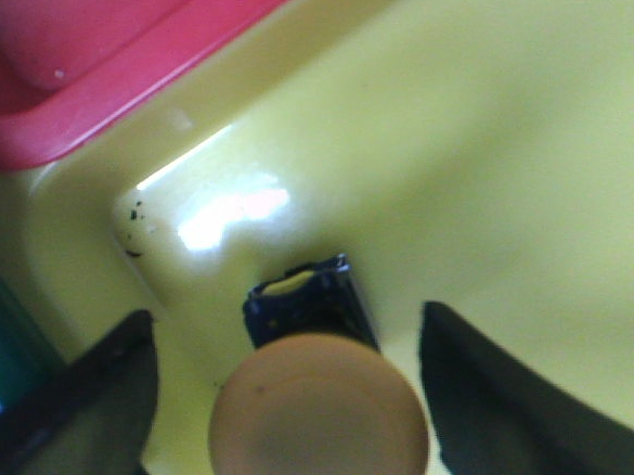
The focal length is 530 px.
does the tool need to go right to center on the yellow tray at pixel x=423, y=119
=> yes
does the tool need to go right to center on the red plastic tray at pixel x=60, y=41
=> no
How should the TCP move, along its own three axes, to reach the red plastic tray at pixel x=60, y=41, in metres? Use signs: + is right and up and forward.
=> (-0.073, 0.059, 0.076)
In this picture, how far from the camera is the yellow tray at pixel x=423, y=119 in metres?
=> 0.163
